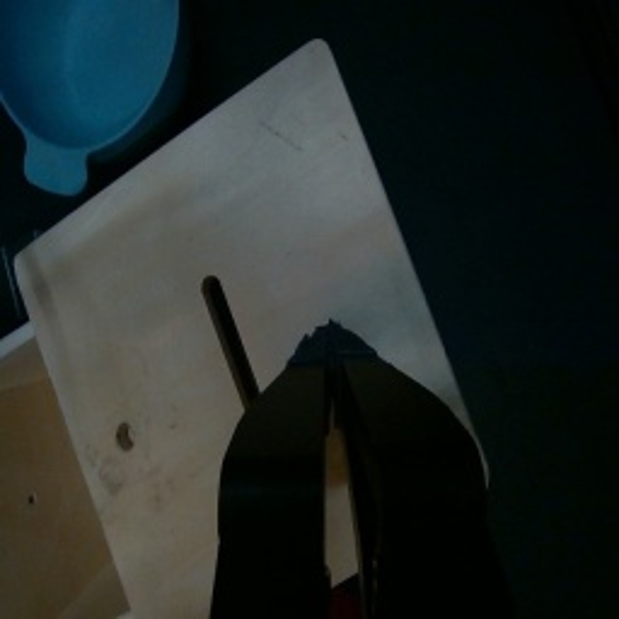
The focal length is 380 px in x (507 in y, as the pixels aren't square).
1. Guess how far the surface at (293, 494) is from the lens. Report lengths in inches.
2.8in.
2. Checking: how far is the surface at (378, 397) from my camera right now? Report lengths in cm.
9.3cm.
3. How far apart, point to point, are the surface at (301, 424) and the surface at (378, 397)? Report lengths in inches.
0.8in.
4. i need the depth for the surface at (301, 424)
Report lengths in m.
0.084m.
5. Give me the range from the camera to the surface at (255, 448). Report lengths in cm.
7.7cm.
